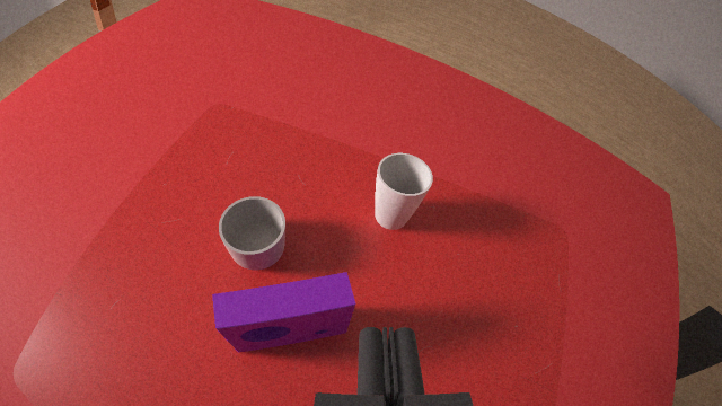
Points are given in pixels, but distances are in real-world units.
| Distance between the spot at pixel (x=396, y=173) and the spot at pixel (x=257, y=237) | 5 inches |
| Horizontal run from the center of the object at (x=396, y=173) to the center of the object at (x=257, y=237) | 5 inches |
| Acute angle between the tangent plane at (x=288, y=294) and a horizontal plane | 0° |
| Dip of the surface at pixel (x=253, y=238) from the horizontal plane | 0° |
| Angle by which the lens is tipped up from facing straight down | 37° |
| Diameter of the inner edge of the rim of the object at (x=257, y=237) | 2 inches |
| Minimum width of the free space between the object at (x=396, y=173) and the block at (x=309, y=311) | 3 inches |
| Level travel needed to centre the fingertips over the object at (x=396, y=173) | 6 inches |
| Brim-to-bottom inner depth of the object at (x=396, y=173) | 2 inches |
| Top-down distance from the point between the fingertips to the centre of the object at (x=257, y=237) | 6 inches |
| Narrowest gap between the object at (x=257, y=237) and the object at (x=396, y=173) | 3 inches |
